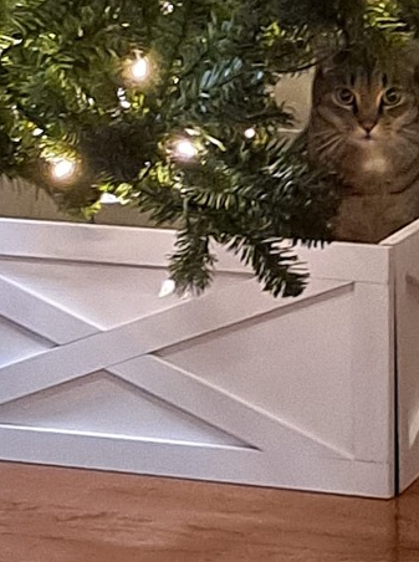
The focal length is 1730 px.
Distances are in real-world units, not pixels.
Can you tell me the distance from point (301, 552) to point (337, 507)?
15 centimetres

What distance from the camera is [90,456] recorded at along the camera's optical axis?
7.63 ft

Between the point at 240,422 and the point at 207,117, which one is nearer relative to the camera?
the point at 207,117

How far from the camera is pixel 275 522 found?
2.12 metres

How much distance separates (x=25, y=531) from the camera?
6.98ft

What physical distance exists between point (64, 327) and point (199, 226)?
44cm

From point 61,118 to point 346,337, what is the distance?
456 millimetres

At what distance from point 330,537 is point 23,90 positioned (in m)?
0.65

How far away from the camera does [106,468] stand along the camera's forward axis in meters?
2.32

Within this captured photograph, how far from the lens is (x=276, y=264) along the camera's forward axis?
193 cm

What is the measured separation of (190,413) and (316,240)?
0.42 m

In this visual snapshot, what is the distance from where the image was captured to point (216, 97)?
1822 mm

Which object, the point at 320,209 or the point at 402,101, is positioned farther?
the point at 402,101

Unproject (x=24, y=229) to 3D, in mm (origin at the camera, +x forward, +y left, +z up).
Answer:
(2316, 246, 69)

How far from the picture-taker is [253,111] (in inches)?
71.8

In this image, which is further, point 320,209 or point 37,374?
point 37,374

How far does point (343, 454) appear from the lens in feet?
7.21

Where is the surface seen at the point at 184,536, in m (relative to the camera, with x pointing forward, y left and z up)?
(2.09, 0.03, -0.30)

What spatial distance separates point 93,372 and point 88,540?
0.29 m

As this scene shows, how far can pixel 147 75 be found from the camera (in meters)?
2.00

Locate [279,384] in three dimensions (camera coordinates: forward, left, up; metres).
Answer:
(2.22, -0.09, -0.13)
